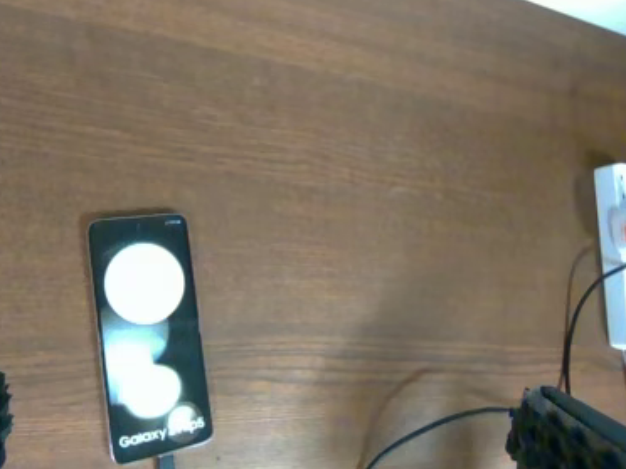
Give me the range from the camera to the surface at <376, 318>. Roughly is fine.

approx. 0.48 m

Which of the surface at <249, 71> or the surface at <541, 226> is the shorter distance from the camera?

the surface at <249, 71>

How much distance separates the camera from the surface at <307, 337>? Roughly is fine.

approx. 0.45 m

Work out which of the surface at <594, 7> and the surface at <90, 259> is closer to the camera.

the surface at <90, 259>

How far do you reckon the surface at <376, 318> is from the surface at <594, 7>? Roughly is fine.

approx. 0.49 m

What's the distance from my viewpoint to the surface at <49, 195>? Roughly is fine.

approx. 0.36 m

how far is it the surface at <90, 259> to the surface at <307, 337>
Roughly is fine.

approx. 0.18 m

how far is it the surface at <49, 195> to the surface at <249, 71>
Roughly is fine.

approx. 0.19 m

